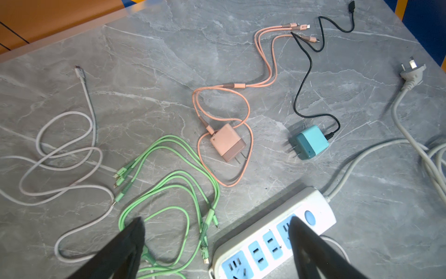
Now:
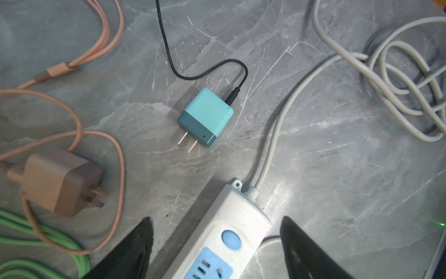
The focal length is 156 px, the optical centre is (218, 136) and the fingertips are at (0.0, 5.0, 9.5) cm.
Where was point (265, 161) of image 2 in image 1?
[337, 185]
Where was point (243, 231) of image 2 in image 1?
[318, 216]
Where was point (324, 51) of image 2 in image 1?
[394, 133]
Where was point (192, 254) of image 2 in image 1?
[285, 214]
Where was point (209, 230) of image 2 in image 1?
[298, 205]
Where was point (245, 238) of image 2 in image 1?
[318, 221]
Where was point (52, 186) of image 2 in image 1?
[229, 142]
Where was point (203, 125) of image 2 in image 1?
[310, 145]
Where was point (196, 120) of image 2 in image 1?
[307, 140]
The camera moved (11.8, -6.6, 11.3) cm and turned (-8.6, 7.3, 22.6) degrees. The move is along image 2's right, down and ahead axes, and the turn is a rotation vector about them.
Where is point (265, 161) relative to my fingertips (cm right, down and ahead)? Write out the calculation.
Match in image 1: (337, 185)
Lens distortion: small
Corrected for the turn = (337, 185) rotated by (8.6, -7.3, -22.6) degrees = (311, 117)
Parallax in x = 311 - 265 = 46 px
Pixels from centre = 311 - 218 = 93 px
Depth = (focal length × move right - pixels from centre × move ahead) / parallax = (156 × 11.8 - 93 × 11.3) / 46 = (1840.8 - 1050.9) / 46 = 789.9 / 46 = 17.2 cm
Right of the camera ≈ 5.2 cm
Down from the camera ≈ 2.6 cm
Offset = (right, down, depth) - fingertips = (5.2, 2.6, 17.2) - (0.0, 5.0, 9.5) = (5.2, -2.4, 7.7) cm
Between the fingers? no
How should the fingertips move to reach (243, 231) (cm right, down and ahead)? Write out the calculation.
Match in image 1: (318, 216)
Lens distortion: small
Corrected for the turn = (318, 216) rotated by (8.6, -7.3, -22.6) degrees = (304, 149)
Parallax in y = 149 - 231 = -82 px
Pixels from centre = 149 - 136 = 13 px
Depth = (focal length × move down - pixels from centre × move ahead) / parallax = (156 × (-6.6) - 13 × 11.3) / (-82) = (-1029.6 - 146.9) / (-82) = -1176.5 / (-82) = 14.3 cm
Right of the camera ≈ 2.3 cm
Down from the camera ≈ 8.1 cm
Offset = (right, down, depth) - fingertips = (2.3, 8.1, 14.3) - (0.0, 5.0, 9.5) = (2.3, 3.1, 4.8) cm
Between the fingers? no
